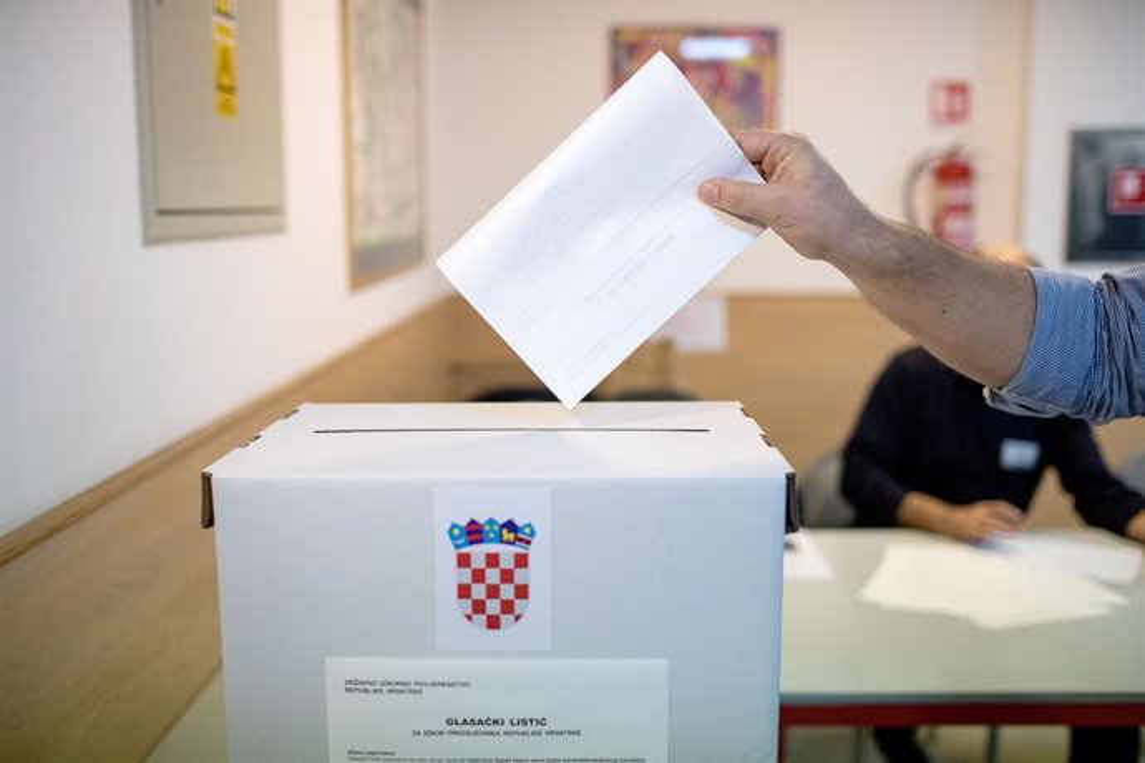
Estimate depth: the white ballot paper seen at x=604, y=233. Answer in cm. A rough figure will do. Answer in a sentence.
The estimated depth of the white ballot paper seen at x=604, y=233 from the camera is 113 cm.

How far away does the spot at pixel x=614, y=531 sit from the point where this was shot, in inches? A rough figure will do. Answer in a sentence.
From the viewpoint of this photo, the spot at pixel x=614, y=531 is 43 in away.

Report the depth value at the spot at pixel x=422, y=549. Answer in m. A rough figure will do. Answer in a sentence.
From the viewpoint of this photo, the spot at pixel x=422, y=549 is 1.09 m away.

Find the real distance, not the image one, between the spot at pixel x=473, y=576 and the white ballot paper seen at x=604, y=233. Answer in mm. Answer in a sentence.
Taking depth into account, the spot at pixel x=473, y=576 and the white ballot paper seen at x=604, y=233 are 241 mm apart.

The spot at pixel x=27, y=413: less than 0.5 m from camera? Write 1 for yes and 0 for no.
0

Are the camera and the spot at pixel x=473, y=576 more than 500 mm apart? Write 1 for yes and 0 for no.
1

